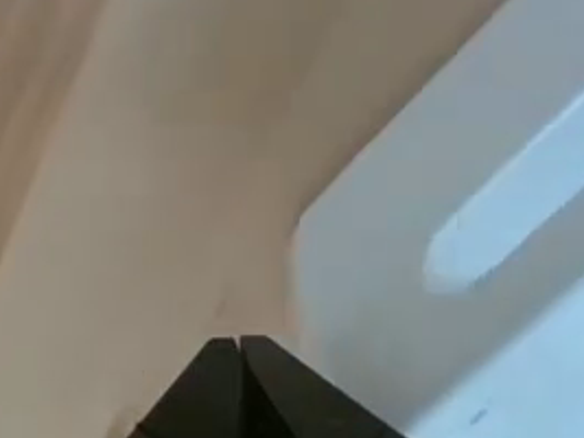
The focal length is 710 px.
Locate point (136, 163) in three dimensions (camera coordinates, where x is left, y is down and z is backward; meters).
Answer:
(0.034, -0.012, -0.153)

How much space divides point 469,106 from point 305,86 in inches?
1.45

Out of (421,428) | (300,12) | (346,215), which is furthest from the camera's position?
(421,428)

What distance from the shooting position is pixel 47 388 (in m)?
0.172

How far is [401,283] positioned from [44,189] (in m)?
0.088

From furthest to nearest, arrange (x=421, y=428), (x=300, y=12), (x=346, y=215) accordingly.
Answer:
1. (x=421, y=428)
2. (x=346, y=215)
3. (x=300, y=12)

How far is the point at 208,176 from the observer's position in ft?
0.517

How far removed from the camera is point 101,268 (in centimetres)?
16.1

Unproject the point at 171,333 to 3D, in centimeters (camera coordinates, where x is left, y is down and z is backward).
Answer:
(3.0, 2.8, -17.3)

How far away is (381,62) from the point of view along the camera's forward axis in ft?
0.510

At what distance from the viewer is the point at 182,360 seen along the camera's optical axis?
0.580 ft

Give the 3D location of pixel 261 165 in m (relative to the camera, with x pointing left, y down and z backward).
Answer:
(0.007, -0.012, -0.159)

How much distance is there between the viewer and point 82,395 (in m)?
0.175

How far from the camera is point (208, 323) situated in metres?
0.174

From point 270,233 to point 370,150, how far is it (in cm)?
2.9

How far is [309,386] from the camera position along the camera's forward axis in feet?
0.285

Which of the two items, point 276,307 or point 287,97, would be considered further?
point 276,307

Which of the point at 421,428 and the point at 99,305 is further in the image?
the point at 421,428

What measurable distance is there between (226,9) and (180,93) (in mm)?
19

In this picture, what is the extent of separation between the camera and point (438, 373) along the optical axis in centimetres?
19.2

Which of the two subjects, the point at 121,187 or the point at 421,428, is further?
the point at 421,428

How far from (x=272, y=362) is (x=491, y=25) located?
0.314ft
